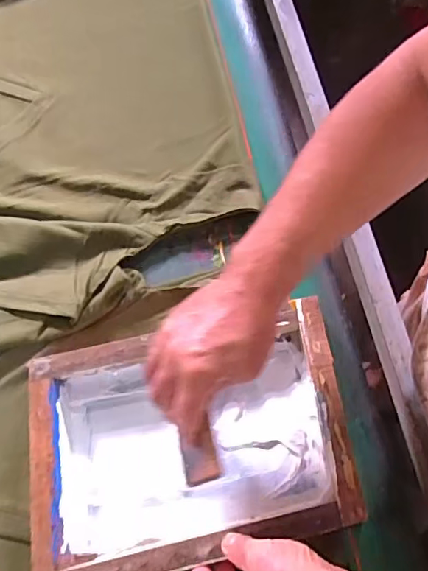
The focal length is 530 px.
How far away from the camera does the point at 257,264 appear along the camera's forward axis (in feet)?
1.460

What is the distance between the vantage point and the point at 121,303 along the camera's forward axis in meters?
0.615

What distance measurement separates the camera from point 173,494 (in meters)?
0.552

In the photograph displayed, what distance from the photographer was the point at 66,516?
1.836ft

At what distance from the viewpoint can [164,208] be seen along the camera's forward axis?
2.158 ft

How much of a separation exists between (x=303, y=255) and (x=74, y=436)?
12.52 inches

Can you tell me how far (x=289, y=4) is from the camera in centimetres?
77.2

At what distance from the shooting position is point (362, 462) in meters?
0.544

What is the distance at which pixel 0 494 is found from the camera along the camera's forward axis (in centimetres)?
57.3

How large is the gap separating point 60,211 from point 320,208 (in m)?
0.361

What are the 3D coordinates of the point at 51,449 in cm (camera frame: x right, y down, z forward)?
(-15.1, 15.6, 54.2)

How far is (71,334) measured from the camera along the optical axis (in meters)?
0.610

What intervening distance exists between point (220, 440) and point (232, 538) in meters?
0.100

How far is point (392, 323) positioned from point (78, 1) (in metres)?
0.644

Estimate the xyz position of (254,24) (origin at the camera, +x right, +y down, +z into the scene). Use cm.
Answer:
(6.5, -39.2, 77.2)

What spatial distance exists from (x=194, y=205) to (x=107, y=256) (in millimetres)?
119

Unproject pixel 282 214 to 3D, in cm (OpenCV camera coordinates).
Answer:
(6.1, -6.2, 44.4)
